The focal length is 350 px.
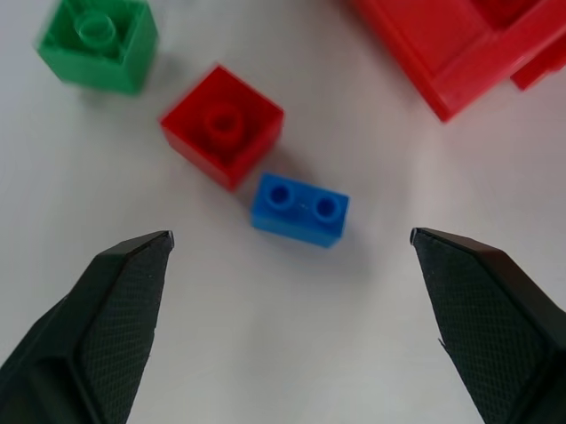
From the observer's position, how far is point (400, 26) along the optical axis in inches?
5.40

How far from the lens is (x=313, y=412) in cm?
12.5

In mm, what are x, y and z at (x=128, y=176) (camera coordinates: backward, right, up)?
(-144, -64, 15)

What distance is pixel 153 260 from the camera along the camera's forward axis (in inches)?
3.44

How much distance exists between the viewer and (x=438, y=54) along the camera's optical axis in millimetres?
130

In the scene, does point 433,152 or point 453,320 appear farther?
point 433,152

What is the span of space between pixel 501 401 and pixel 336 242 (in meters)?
0.071

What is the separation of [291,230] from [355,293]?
0.118 feet

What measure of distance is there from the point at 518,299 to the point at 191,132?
113 mm

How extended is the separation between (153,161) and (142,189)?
1.3 cm

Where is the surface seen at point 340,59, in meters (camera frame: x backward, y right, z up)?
(-0.168, 0.028, 0.073)

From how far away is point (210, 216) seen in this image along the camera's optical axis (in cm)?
14.1

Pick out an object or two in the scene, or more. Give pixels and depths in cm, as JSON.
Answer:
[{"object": "red brick", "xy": [222, 126], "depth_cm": 13.2}, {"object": "green single-stud brick", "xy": [99, 36], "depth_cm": 13.3}, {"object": "small blue two-stud brick", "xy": [299, 210], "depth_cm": 12.4}, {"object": "red bin", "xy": [460, 52], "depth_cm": 12.5}]

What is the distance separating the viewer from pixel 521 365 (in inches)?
2.43

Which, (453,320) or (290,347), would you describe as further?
(290,347)

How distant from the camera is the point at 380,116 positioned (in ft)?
0.527

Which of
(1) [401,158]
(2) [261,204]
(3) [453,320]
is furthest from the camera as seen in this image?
(1) [401,158]

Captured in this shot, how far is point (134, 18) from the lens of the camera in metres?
0.137
